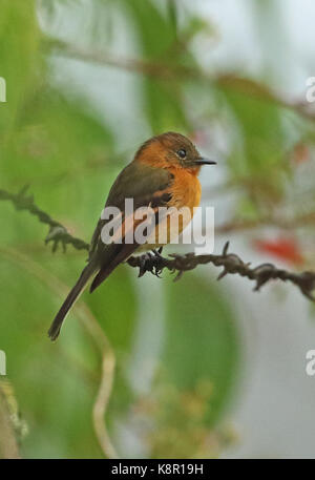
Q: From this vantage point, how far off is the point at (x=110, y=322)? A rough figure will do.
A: About 0.82 metres
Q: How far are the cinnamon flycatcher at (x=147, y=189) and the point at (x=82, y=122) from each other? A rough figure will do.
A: About 0.16 metres
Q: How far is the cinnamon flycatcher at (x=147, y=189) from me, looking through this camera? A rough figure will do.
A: About 0.69 metres
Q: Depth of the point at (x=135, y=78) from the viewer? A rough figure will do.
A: About 0.89 metres
